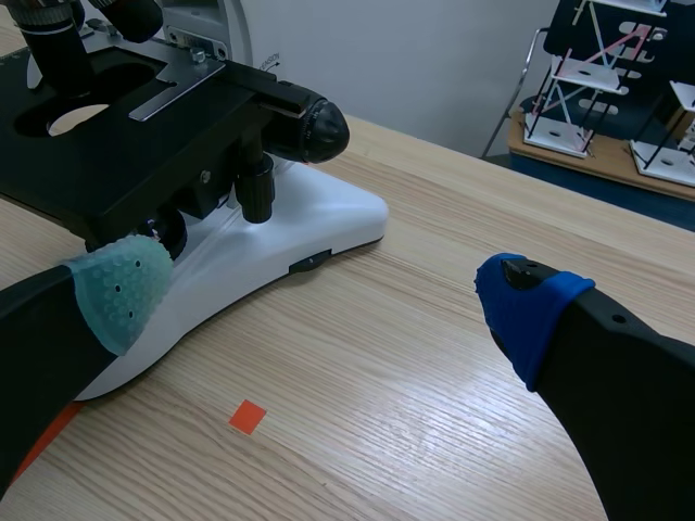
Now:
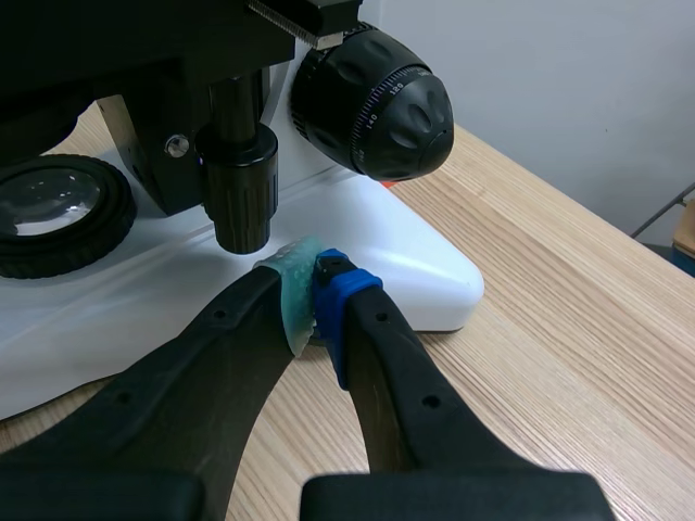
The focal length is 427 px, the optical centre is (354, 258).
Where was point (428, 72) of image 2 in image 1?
[327, 101]
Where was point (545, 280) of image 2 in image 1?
[421, 195]
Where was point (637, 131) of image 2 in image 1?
[462, 68]
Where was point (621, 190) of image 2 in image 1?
[465, 117]
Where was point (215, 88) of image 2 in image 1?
[245, 142]
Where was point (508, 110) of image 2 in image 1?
[359, 75]
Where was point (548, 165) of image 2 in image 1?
[405, 113]
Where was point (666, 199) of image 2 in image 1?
[497, 116]
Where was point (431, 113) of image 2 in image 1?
[336, 121]
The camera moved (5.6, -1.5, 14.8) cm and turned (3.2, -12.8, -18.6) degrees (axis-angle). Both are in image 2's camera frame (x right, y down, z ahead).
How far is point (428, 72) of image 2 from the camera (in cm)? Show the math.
In image 1: (327, 101)
Lens distortion: small
Corrected for the turn = (327, 101) rotated by (-3.2, 12.8, 18.6) degrees = (469, 139)
Parallax in y = 139 - 72 = 67 px
Pixels from centre = 139 - 258 = -119 px
Depth = (focal length * move down - pixels from centre * move ahead) / parallax = (427 * (-1.5) - (-119) * 14.8) / 67 = (-640.5 - (-1761.2)) / 67 = 1120.7 / 67 = 16.7 cm
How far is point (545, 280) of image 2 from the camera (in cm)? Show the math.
In image 1: (421, 195)
Lens distortion: small
Corrected for the turn = (421, 195) rotated by (-3.2, 12.8, 18.6) degrees = (536, 258)
Parallax in y = 258 - 280 = -22 px
Pixels from centre = 258 - 258 = 0 px
Depth = (focal length * move down - pixels from centre * move ahead) / parallax = (427 * (-1.5) - 0 * 14.8) / (-22) = (-640.5 - 0) / (-22) = -640.5 / (-22) = 29.1 cm
